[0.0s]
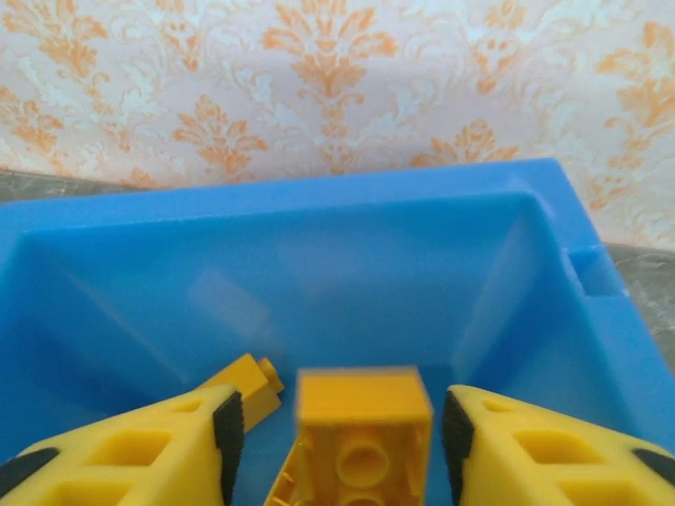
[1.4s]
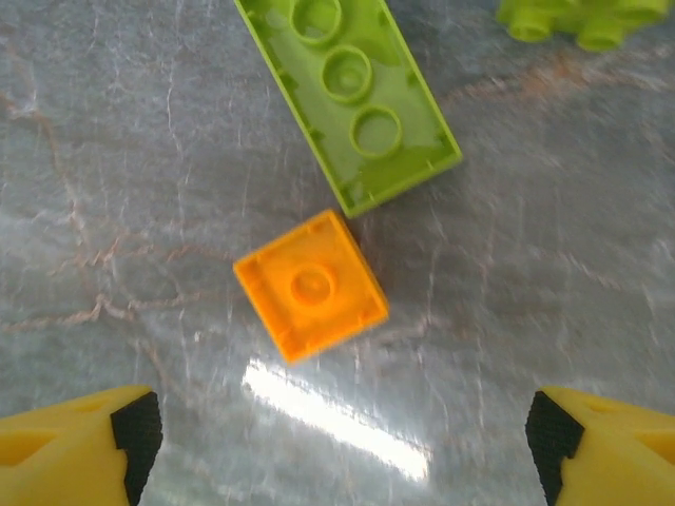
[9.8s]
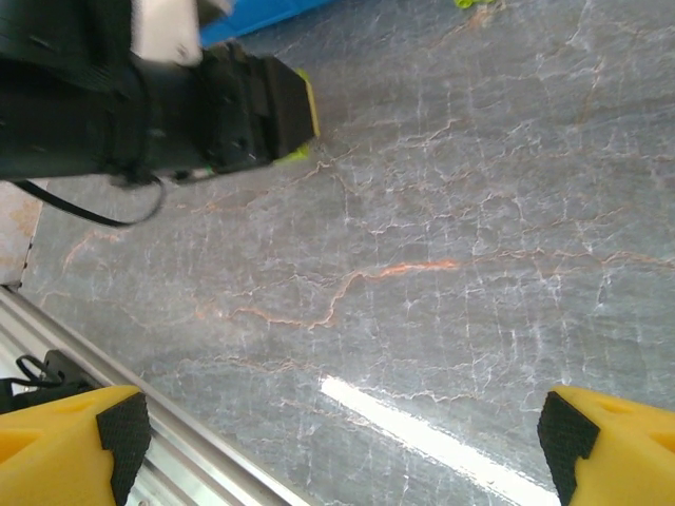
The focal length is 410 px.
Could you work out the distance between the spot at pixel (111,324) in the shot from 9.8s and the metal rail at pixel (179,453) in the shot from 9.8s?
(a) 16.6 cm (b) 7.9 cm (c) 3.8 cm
a
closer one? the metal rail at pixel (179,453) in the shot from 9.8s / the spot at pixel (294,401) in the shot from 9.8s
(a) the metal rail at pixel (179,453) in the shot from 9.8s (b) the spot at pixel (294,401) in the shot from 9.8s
b
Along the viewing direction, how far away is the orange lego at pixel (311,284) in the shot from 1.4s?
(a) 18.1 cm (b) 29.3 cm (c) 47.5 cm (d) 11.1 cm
d
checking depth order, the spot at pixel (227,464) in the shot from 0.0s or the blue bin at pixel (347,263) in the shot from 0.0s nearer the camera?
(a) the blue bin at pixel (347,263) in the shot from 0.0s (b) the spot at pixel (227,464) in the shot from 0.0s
b
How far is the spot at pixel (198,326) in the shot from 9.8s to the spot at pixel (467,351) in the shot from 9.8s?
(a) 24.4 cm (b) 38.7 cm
a
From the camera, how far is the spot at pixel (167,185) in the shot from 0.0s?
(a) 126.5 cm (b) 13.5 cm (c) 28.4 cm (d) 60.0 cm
c
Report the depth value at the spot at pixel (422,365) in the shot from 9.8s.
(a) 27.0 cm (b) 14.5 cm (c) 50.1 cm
a
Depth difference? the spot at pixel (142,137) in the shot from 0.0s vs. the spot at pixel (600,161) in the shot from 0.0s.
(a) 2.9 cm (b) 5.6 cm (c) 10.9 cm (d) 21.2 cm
b
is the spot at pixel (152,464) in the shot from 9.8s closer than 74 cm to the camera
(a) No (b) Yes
b
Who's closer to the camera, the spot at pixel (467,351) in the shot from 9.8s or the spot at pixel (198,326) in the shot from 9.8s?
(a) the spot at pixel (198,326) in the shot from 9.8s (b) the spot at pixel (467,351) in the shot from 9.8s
b
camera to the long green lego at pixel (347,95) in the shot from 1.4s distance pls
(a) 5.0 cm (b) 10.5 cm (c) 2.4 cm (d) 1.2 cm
b
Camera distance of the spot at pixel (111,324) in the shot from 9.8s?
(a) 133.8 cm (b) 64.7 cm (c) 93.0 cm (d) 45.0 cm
d
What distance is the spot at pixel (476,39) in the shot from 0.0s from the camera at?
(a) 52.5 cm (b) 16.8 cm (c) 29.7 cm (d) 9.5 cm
b
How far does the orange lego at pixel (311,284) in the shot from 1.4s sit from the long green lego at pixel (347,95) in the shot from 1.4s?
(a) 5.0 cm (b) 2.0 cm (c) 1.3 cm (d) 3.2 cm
a
